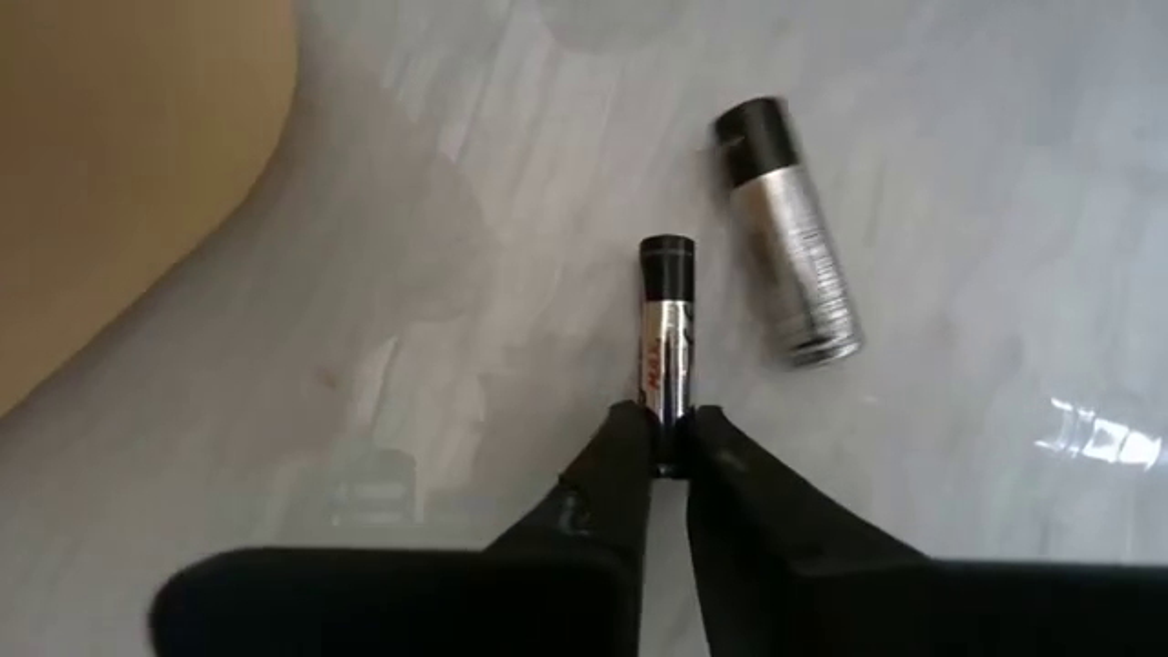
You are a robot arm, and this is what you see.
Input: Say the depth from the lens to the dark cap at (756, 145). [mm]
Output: around 104 mm
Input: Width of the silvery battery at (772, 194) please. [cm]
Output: around 1.2 cm
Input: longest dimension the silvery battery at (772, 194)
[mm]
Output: around 48 mm
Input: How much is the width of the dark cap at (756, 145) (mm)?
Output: around 12 mm
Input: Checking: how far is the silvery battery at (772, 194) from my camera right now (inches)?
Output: around 4.1 in
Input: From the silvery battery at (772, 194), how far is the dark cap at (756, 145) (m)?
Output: around 0.009 m
